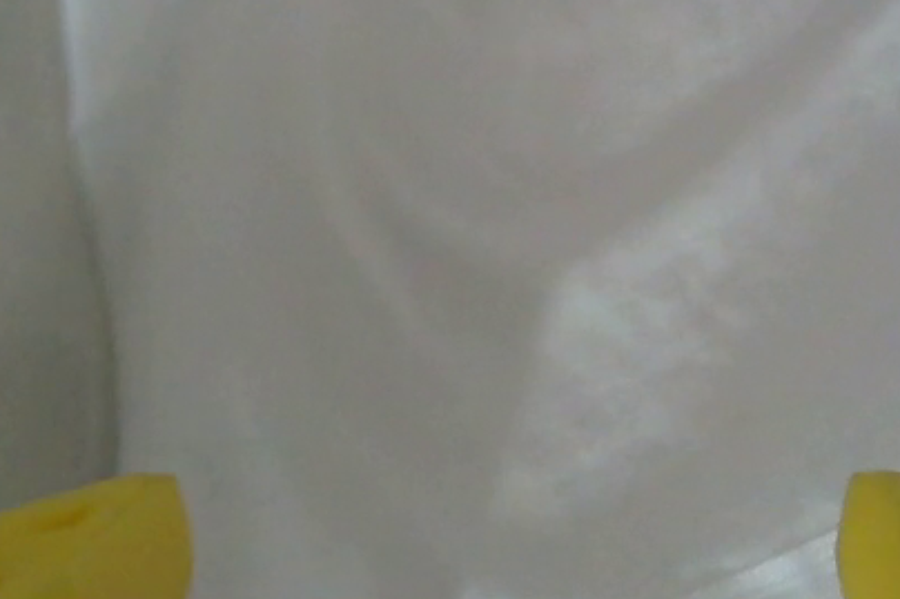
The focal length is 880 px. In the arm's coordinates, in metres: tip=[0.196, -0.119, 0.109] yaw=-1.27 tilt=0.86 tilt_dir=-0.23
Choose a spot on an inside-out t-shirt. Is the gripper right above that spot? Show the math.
Inside-out t-shirt: at (587, 99)
Spot straight below the gripper: (271, 476)
Gap right in the picture ≈ 0.074 m
Gap up in the picture ≈ 0.090 m
Picture right, in the arm's axes = (cos(yaw), sin(yaw)) = (cos(-1.27), sin(-1.27)) = (0.296, -0.955)
Picture up, in the arm's axes = (-sin(yaw), cos(yaw)) = (0.955, 0.296)
Move = gap right × picture right + gap up × picture up = 0.074 × (0.296, -0.955) + 0.090 × (0.955, 0.296) = (0.108, -0.044) m
New position = tip + move = (0.196, -0.119) + (0.108, -0.044) = (0.304, -0.163) m
Length of the move = √(0.108² + (-0.044)²) = 0.117 m
Lined up (within 0.02 m)? 0.117 ≥ 0.02, so no
